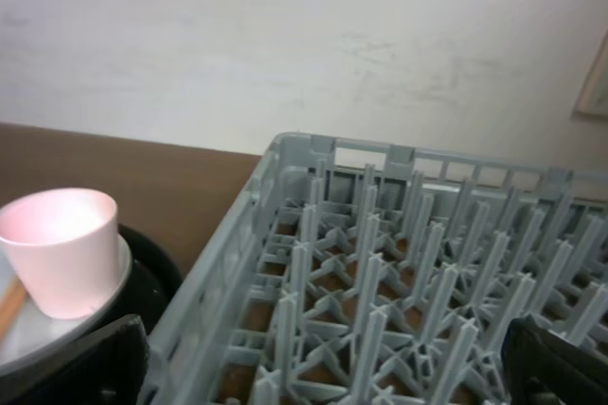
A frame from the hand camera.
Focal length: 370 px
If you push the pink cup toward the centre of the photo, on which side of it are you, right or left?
left
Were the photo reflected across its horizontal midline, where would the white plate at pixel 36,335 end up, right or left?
left
